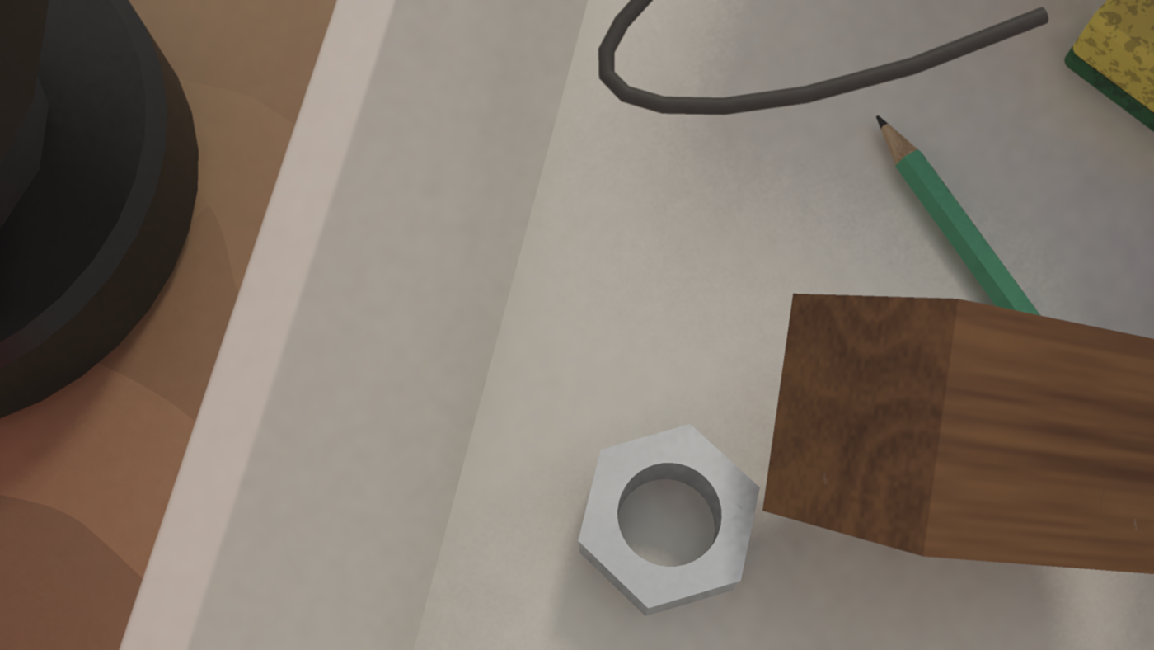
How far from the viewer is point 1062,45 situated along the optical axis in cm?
35.9

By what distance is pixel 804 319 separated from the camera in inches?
11.00

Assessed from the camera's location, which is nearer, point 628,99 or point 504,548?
point 628,99

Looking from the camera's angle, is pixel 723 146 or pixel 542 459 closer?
pixel 542 459

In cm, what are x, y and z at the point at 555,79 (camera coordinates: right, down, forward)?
(-0.6, -6.5, 33.9)

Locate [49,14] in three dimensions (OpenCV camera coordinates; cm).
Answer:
(-13.6, -8.0, 33.1)

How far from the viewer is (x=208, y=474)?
0.16 m

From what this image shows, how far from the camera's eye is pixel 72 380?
0.33 metres

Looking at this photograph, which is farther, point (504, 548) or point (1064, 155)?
point (1064, 155)

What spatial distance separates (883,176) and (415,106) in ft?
0.60

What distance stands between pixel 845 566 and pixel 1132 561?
71 mm

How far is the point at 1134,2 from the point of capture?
335 millimetres

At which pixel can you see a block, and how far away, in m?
[966, 432], 0.242 m

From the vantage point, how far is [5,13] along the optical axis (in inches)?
10.35

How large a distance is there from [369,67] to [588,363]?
169 mm

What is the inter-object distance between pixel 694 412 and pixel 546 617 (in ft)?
0.21

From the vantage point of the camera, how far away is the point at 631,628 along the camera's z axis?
312mm

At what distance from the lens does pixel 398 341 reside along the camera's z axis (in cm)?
22.3
